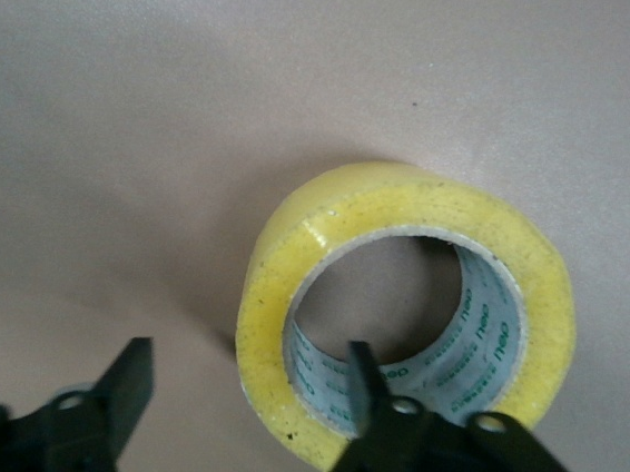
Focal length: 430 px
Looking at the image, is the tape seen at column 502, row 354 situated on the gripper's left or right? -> right
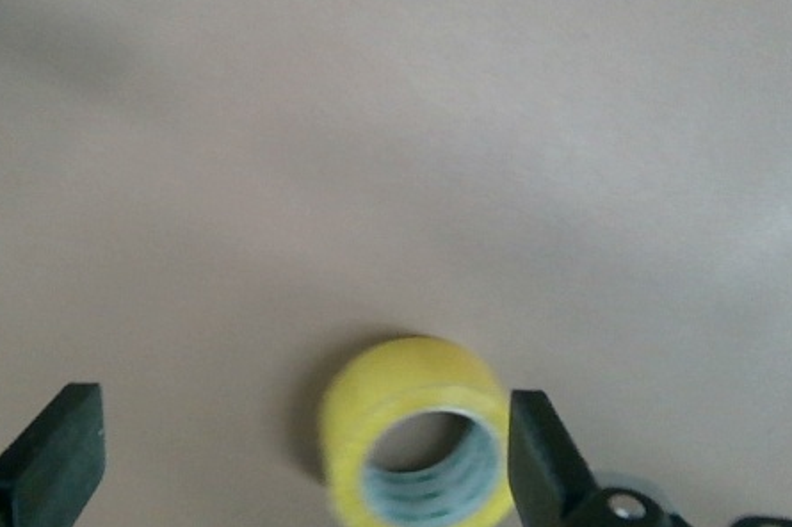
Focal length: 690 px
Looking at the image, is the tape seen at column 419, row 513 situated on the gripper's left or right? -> right
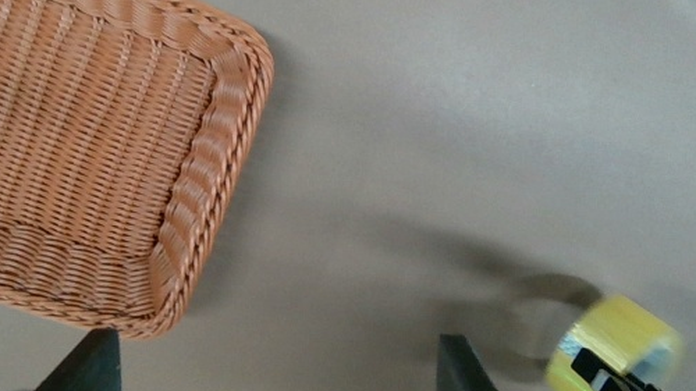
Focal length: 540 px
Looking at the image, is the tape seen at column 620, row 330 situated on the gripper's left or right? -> right
